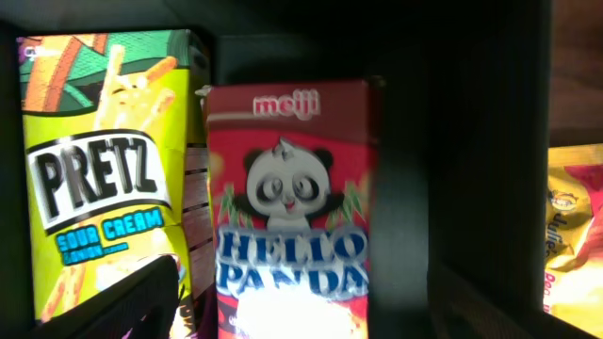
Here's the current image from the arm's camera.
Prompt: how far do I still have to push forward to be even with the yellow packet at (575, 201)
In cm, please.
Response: The forward distance from the fingertips along the tool axis to the yellow packet at (575, 201) is 4.7 cm.

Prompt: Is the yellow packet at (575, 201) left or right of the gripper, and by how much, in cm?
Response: Relative to the jaws, the side-to-side position of the yellow packet at (575, 201) is 12.4 cm to the right.

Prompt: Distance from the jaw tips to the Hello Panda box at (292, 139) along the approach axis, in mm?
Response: In the pointing direction, the distance still to close between the jaws and the Hello Panda box at (292, 139) is 33 mm.

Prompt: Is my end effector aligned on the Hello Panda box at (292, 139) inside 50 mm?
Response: yes

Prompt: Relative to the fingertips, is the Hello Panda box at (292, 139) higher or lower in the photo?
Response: In the photo, the Hello Panda box at (292, 139) appears higher than the fingertips.

